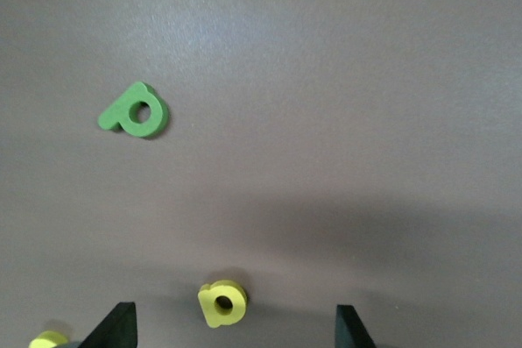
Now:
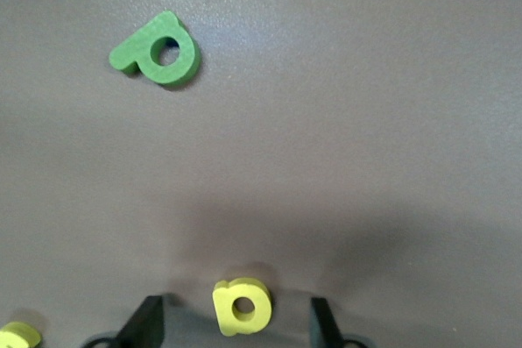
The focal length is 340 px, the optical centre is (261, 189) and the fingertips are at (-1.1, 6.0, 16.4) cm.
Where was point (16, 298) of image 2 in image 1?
[45, 313]
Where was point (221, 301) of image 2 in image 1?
[205, 301]
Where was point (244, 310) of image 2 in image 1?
[224, 306]
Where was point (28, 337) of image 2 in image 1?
[58, 342]
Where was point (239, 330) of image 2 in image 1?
[222, 322]
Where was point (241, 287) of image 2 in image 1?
[219, 288]
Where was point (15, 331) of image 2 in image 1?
[48, 338]
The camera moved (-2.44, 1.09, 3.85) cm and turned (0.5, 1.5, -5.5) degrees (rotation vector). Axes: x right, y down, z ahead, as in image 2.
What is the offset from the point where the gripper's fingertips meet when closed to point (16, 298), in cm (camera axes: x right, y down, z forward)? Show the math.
Same point in image 1: (45, 313)
Lens distortion: small
Corrected for the turn = (45, 313) rotated by (-0.5, -1.5, 5.5) degrees = (20, 296)
Disparity in x = 20 - 16 = 4 px, too small to triangulate
Depth: about 16.4 cm
Right of the camera: about -12.0 cm
Down from the camera: about 5.3 cm
Offset = (right, down, depth) - fingertips = (-12.0, 5.3, 16.4) - (-1.1, 6.0, 16.4) = (-10.9, -0.7, 0.0) cm
Between the fingers? no
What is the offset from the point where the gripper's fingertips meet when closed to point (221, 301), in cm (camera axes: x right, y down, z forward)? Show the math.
Same point in image 1: (205, 301)
Lens distortion: small
Corrected for the turn = (205, 301) rotated by (-0.5, -1.5, 5.5) degrees = (185, 299)
Disparity in x = 185 - 221 = -36 px
Pixels from centre = 185 - 261 = -76 px
Depth = (focal length * move right - pixels from centre * move ahead) / disparity = (340 * (-2.44) - (-76) * 3.85) / (-36) = (-829.6 - (-292.6)) / (-36) = -537 / (-36) = 14.9 cm
Right of the camera = (x - centre x) * depth / focal length = (221 - 261) * 14.9 / 340 = -1.8 cm
Down from the camera = (y - centre y) * depth / focal length = (301 - 189) * 14.9 / 340 = 4.9 cm
Offset = (right, down, depth) - fingertips = (-1.8, 4.9, 14.9) - (-1.1, 6.0, 16.4) = (-0.7, -1.1, -1.5) cm
Between the fingers? maybe
